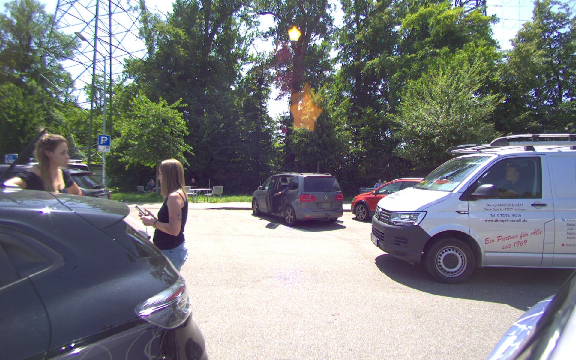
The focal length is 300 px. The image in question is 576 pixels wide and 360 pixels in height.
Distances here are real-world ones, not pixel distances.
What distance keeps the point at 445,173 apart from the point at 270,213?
549cm

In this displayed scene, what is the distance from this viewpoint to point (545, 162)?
4.25 metres

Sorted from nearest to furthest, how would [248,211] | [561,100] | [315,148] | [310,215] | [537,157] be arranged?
1. [537,157]
2. [310,215]
3. [248,211]
4. [315,148]
5. [561,100]

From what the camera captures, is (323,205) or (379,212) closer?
(379,212)

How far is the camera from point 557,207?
4096 millimetres

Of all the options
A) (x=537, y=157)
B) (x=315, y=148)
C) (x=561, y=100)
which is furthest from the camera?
(x=561, y=100)

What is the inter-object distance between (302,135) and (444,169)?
13477 millimetres

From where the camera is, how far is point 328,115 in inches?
726

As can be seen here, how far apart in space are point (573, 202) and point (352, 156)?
71.4 ft

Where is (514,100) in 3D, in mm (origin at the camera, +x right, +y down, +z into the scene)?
(16435, -5201, 21253)

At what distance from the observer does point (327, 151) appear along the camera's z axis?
18.0 m

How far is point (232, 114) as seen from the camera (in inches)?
1183

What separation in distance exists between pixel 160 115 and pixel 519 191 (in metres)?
17.6

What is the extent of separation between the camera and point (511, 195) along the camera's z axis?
443 centimetres

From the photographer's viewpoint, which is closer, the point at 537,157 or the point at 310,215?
the point at 537,157

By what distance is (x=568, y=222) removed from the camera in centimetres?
408

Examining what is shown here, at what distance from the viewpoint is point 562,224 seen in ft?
13.4

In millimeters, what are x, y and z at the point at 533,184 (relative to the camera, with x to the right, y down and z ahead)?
(3665, 110, 4378)

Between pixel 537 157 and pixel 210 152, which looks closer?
pixel 537 157

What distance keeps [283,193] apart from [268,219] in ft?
3.25

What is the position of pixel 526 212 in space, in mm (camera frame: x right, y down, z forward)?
(3368, 479, 4130)

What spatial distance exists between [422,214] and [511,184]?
5.77 feet

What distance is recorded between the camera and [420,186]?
523cm
